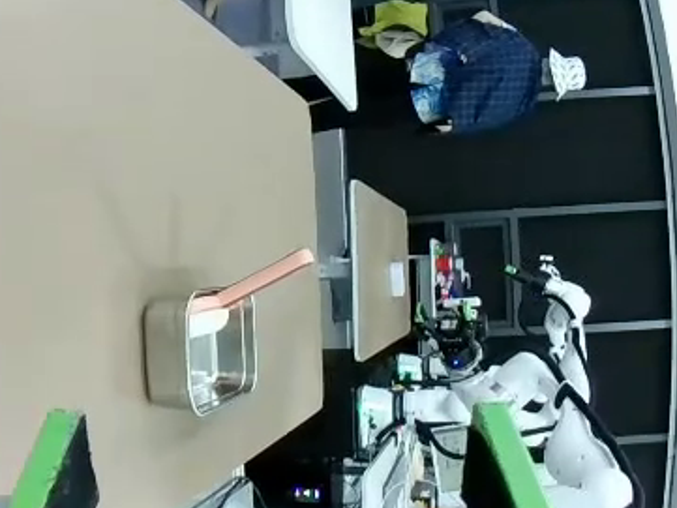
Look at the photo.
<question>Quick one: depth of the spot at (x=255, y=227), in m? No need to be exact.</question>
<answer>0.99 meters</answer>
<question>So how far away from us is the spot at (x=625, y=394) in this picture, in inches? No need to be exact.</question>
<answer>173 inches</answer>
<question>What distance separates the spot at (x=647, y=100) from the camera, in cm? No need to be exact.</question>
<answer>446 centimeters</answer>
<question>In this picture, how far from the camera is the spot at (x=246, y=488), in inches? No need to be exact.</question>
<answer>49 inches</answer>
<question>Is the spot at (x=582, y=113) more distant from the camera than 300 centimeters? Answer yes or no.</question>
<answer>yes</answer>
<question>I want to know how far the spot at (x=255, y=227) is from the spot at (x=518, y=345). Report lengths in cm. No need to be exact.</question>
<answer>418 centimeters</answer>
